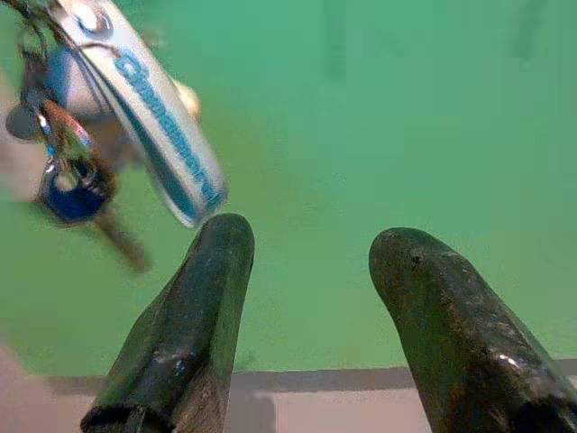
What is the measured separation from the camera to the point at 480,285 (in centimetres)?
6.8

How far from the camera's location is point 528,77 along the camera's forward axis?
192 millimetres

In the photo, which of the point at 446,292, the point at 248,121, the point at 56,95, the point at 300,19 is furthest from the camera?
the point at 248,121

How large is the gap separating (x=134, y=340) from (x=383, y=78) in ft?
0.59

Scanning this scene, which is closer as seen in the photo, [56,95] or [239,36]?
[56,95]

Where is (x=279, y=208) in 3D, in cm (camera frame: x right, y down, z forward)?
(-0.3, -0.3, 23.7)

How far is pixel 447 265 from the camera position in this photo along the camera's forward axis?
2.84 inches

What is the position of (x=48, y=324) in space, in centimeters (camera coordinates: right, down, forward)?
(-19.8, 9.4, 30.6)

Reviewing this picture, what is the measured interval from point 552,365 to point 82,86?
0.414 ft

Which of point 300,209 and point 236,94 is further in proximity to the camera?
point 300,209

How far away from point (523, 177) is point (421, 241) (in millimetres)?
186

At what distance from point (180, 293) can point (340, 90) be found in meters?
0.16

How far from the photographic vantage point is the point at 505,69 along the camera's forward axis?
0.625 feet

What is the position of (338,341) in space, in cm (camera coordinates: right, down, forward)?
(4.6, 10.7, 30.3)

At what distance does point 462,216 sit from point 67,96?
22.9 centimetres

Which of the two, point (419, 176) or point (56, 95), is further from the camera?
point (419, 176)

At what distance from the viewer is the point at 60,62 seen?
102mm

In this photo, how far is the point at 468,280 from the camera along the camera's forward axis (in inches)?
2.71

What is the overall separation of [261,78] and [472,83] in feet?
0.38

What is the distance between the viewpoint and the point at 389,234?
94 mm

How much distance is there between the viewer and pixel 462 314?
0.06 metres

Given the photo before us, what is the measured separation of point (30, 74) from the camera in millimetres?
105

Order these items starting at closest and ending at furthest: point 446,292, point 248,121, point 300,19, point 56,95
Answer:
point 446,292, point 56,95, point 300,19, point 248,121
